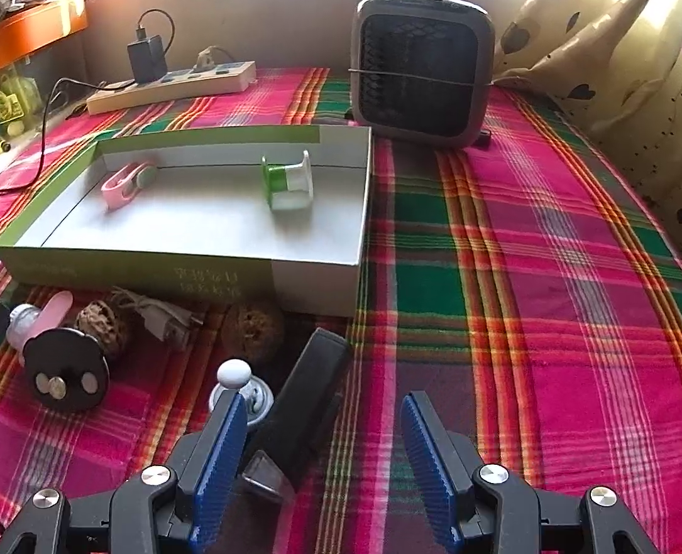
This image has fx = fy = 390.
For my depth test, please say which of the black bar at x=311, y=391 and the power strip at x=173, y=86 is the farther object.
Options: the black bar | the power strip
the power strip
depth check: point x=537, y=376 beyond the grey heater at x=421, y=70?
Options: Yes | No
No
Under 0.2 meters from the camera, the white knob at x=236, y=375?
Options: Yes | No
Yes
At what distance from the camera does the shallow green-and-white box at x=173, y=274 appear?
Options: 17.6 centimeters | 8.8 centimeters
17.6 centimeters
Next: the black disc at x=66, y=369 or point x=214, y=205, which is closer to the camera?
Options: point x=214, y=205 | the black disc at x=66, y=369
the black disc at x=66, y=369
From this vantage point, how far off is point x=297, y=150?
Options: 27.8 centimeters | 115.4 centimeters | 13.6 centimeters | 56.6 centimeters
27.8 centimeters
